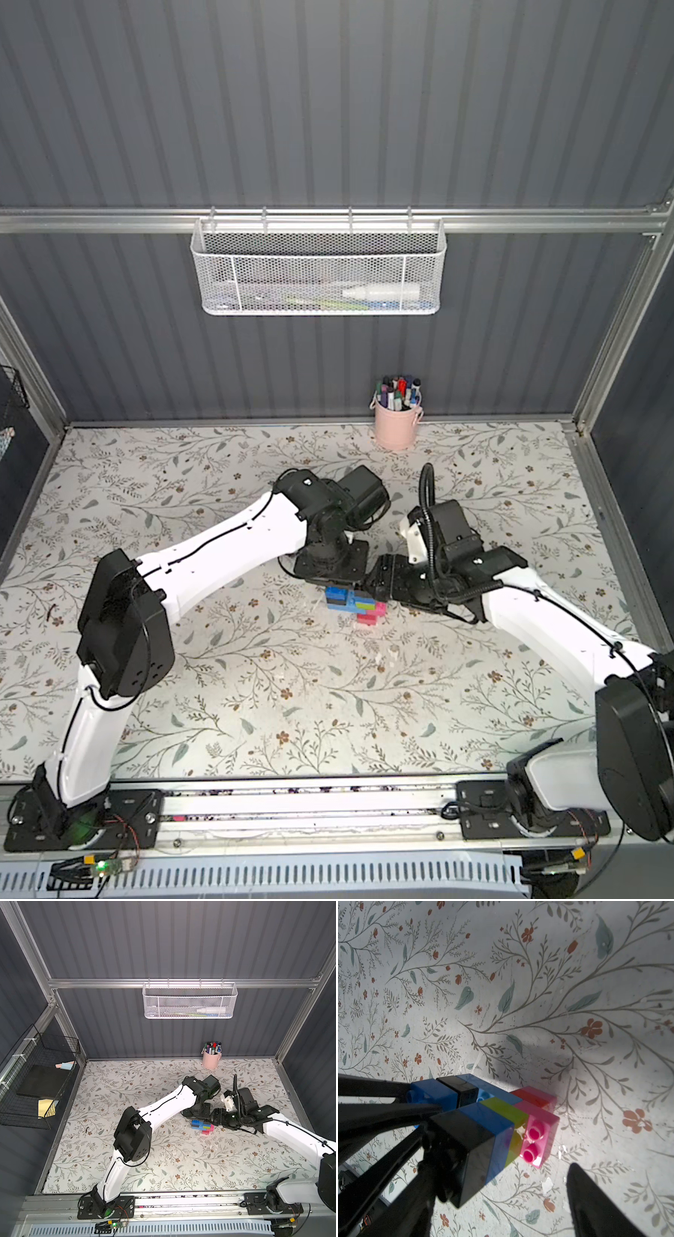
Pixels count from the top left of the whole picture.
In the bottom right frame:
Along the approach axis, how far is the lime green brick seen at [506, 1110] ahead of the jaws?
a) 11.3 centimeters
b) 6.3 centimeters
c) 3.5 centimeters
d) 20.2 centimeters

c)

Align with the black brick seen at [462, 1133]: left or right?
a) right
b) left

b)

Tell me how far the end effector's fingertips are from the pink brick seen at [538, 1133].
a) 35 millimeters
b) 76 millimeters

a)

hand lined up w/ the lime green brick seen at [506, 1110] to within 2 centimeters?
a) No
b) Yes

b)

